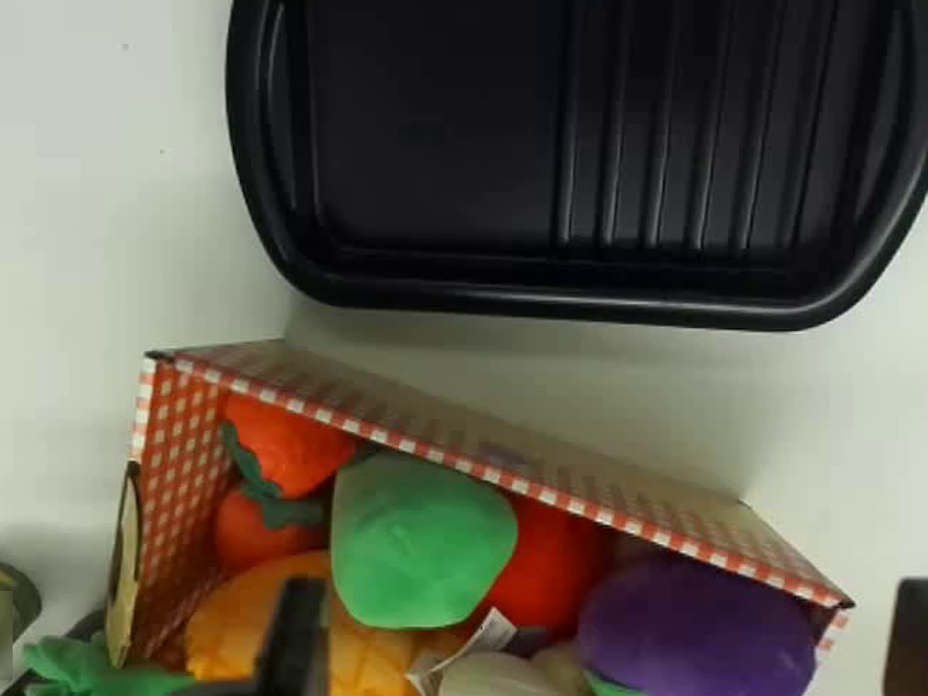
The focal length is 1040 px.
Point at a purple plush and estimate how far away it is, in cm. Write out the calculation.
Location: (698, 641)
Endpoints: (582, 613), (802, 689)
Apparent size = √((802 − 582)² + (689 − 613)²) = 233 px
Physical size ≈ 8.1 cm
Distance from the camera = focal length × physical size / apparent size = 1040 × 8.1 / 233 = 36.2 cm
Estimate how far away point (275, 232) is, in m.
0.42
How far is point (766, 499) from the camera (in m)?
0.46
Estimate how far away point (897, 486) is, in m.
0.44
